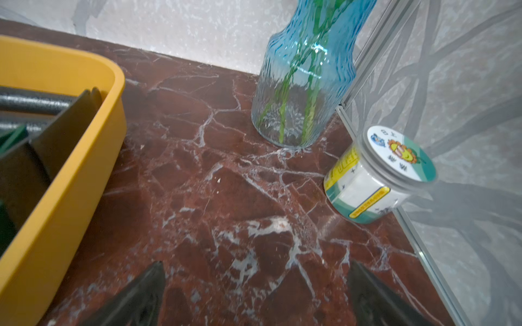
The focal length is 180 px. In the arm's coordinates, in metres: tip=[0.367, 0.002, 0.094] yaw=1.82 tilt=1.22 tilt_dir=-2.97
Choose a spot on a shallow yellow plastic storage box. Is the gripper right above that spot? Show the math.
Shallow yellow plastic storage box: pixel (37, 66)
Spot straight below the gripper: (235, 299)
Error right in the image ~ -0.233 m
Error up in the image ~ 0.172 m
Image right, in the arm's axes = (cos(yaw), sin(yaw)) = (cos(1.82), sin(1.82)) = (-0.247, 0.969)
Image up, in the arm's axes = (-sin(yaw), cos(yaw)) = (-0.969, -0.247)
Move = error right * image right + error up * image up = -0.233 * (-0.247, 0.969) + 0.172 * (-0.969, -0.247) = (-0.109, -0.268) m
Target = tip + move = (0.367, 0.002) + (-0.109, -0.268) = (0.258, -0.266) m
Length of the move = sqrt((-0.109)**2 + (-0.268)**2) = 0.289 m
Lined up (within 0.02 m)? 0.289 >= 0.02, so no
